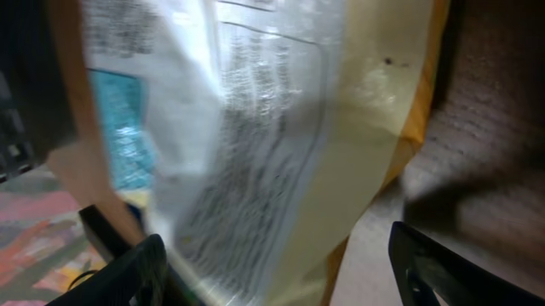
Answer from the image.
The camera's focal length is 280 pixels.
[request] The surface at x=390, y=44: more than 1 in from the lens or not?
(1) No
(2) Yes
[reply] (2)
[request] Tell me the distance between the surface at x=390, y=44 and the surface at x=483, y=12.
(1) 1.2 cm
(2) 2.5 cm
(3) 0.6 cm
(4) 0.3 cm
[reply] (2)
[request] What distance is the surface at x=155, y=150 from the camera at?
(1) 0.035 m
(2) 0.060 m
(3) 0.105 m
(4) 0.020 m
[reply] (3)
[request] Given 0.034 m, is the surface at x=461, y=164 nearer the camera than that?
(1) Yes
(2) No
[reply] (2)
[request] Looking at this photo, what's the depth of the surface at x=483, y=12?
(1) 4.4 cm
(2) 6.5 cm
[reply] (2)
